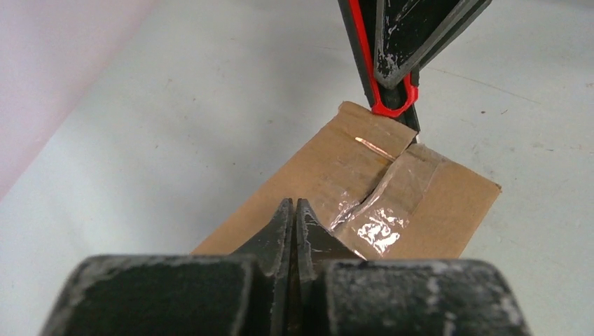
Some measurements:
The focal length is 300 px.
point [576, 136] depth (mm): 236
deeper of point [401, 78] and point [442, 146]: point [442, 146]
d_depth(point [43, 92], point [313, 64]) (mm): 134
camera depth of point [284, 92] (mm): 362
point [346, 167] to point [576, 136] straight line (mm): 208
